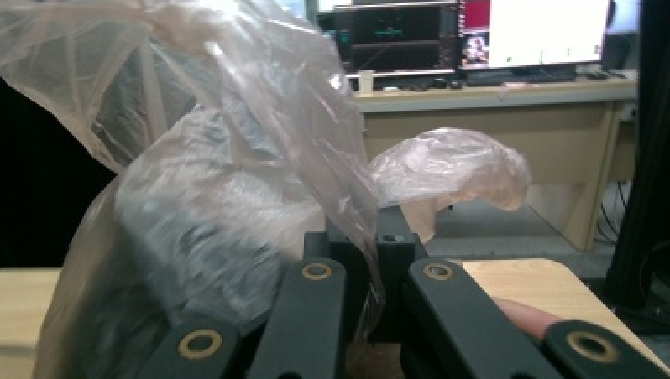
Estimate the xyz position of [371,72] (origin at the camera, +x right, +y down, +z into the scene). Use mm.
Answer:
(172, -547, 1717)

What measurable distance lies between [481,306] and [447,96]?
1.544m

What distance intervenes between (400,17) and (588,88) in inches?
35.04

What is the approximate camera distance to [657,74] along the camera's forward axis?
1068 millimetres

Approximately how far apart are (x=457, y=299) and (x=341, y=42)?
1.941m

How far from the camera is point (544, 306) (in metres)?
0.386

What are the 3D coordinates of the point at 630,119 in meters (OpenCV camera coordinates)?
(1.182, -0.279, 1.479)

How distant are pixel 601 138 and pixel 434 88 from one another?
71.7cm

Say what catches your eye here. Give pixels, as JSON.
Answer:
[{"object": "crumpled bag", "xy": [198, 198]}]

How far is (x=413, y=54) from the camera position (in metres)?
1.864

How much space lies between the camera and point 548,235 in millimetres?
1763

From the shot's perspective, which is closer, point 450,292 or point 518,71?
point 450,292

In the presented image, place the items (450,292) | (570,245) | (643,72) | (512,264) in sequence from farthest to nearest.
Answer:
(570,245) → (643,72) → (512,264) → (450,292)

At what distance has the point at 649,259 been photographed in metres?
1.257

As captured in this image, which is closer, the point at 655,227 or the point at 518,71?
the point at 655,227

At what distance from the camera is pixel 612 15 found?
1701 millimetres

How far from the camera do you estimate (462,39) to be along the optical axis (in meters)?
1.840

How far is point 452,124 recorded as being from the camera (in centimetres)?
152.0
